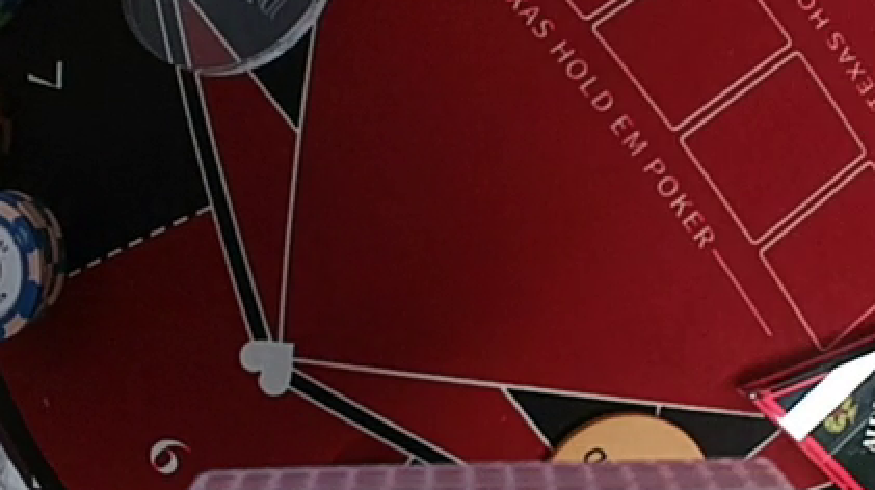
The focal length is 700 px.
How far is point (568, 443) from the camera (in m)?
0.183
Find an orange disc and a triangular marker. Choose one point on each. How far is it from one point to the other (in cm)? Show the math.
Orange disc: at (630, 441), depth ≈ 18.3 cm
Triangular marker: at (859, 414), depth ≈ 18.1 cm
Offset across the image ≈ 6.9 cm
Depth offset = 18.3 − 18.1 = 0.2 cm
Distance = √(offset across the image² + depth offset²) = √(6.9² + 0.2²) = 6.9 cm
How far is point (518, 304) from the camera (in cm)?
18.1
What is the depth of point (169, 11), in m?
0.161
